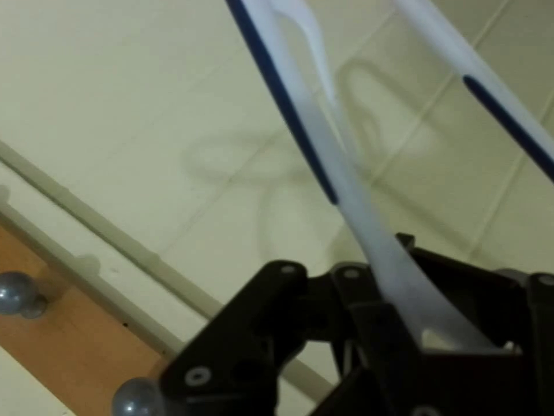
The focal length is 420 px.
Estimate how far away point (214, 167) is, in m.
0.31
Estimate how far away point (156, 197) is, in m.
0.30
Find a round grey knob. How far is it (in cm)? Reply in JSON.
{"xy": [14, 298], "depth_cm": 19.2}
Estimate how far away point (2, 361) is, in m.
0.21
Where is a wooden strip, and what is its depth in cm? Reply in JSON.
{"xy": [75, 348], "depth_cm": 20.5}
